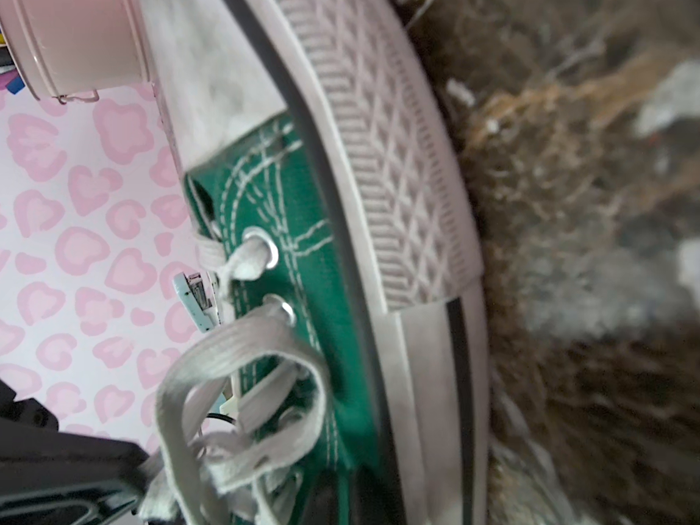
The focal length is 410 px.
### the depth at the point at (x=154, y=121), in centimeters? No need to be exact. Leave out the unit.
63

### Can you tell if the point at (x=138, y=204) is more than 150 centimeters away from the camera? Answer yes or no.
no

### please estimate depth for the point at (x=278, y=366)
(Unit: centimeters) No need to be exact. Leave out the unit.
10

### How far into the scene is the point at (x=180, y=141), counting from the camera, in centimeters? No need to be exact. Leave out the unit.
11

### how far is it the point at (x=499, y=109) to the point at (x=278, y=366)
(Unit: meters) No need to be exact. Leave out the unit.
0.07

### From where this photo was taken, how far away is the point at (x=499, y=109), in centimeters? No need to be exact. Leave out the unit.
7

